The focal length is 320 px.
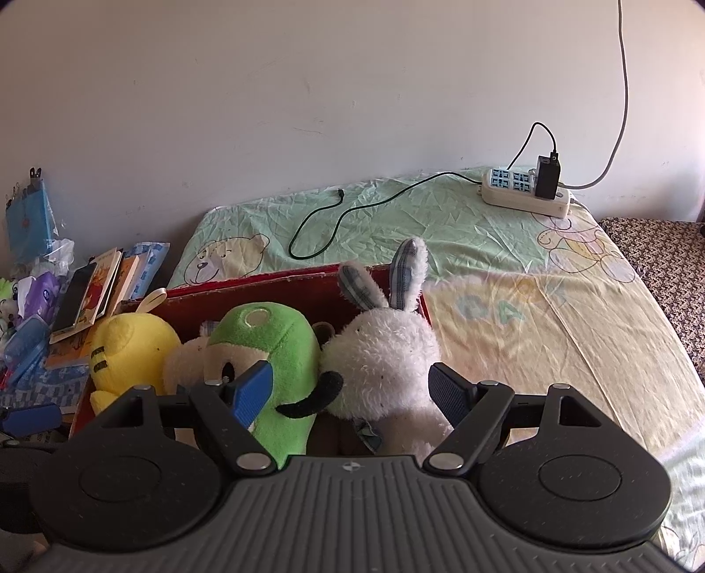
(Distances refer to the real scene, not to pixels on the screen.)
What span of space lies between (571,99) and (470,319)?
569 mm

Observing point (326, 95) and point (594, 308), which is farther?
point (326, 95)

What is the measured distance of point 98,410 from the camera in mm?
173

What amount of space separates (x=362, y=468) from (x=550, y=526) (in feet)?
0.119

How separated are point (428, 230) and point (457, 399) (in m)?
0.428

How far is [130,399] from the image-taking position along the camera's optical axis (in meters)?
0.073

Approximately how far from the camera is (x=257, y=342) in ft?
0.548

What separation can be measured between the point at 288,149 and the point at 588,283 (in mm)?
564

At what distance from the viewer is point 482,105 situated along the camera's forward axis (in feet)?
1.766

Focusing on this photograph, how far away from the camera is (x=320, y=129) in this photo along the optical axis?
56.5 centimetres

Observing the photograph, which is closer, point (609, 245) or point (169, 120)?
point (609, 245)

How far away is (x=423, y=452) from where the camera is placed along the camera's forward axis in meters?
0.157

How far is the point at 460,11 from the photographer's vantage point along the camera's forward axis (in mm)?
407

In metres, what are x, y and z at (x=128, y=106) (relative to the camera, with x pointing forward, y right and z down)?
(0.466, -0.448, -0.356)

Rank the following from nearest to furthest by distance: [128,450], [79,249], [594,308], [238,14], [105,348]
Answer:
[128,450] < [105,348] < [594,308] < [238,14] < [79,249]

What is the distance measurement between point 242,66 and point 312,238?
13.46 inches

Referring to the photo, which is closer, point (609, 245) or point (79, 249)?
point (609, 245)

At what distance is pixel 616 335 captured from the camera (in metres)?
0.316

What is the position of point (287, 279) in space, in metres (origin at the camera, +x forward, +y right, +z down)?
(0.269, -0.055, -0.005)

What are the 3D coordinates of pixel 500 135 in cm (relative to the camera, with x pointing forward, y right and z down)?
(58.1, 30.3, -31.0)

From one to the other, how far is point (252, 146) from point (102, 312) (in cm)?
41.3

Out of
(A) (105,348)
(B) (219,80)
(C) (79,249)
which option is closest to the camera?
(A) (105,348)

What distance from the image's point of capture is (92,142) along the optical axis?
1.628 ft
